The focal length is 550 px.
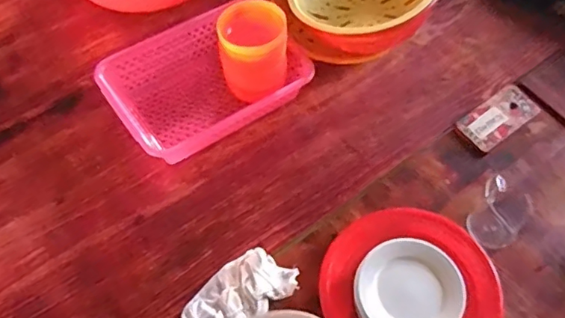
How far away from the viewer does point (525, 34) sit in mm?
1071

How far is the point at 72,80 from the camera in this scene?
99.0cm

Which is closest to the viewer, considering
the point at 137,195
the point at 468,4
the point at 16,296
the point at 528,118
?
the point at 16,296

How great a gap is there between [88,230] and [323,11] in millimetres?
553

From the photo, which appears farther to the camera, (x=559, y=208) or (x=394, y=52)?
(x=394, y=52)

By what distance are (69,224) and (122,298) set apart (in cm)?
14.6

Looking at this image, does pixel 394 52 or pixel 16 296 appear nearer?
pixel 16 296

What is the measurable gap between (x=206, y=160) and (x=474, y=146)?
17.76 inches

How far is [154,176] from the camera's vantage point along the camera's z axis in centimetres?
88.4

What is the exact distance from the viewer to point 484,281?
78.1cm

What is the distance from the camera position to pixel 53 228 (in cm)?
83.0

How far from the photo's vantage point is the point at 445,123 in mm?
962

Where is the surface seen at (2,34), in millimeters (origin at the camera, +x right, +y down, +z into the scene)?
(-508, -223, 1053)

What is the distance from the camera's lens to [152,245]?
82.2 centimetres

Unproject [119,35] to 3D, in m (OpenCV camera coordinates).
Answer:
(-0.294, -0.221, 1.045)

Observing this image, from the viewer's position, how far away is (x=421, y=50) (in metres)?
1.048

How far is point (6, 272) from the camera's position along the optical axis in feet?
2.612

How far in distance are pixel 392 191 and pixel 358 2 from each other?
371 mm

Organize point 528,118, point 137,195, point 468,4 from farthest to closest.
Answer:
1. point 468,4
2. point 528,118
3. point 137,195

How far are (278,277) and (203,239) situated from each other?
0.132 metres

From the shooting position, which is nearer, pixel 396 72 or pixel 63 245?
pixel 63 245

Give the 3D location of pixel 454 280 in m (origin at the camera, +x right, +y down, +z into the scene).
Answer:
(0.240, 0.169, 0.747)

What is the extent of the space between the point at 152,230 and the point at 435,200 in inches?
17.61
